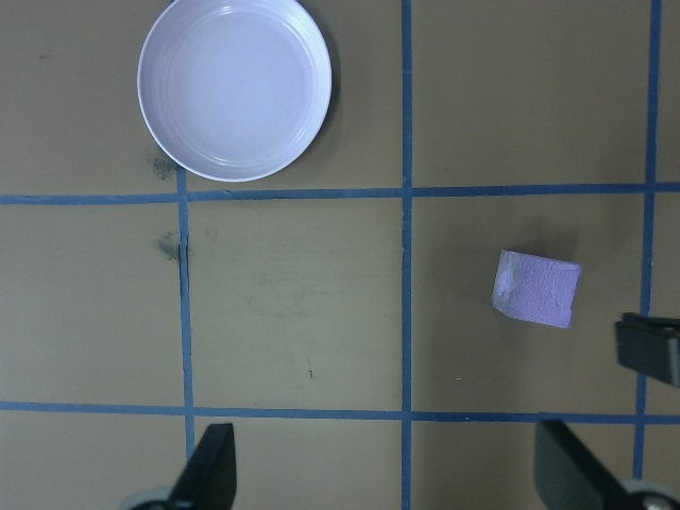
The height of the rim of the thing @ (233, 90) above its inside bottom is 0.021 meters.
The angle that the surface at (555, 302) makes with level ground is 2 deg.
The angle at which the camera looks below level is 83 deg.
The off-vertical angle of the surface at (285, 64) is 88 deg.
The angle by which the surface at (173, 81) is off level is 19 deg.
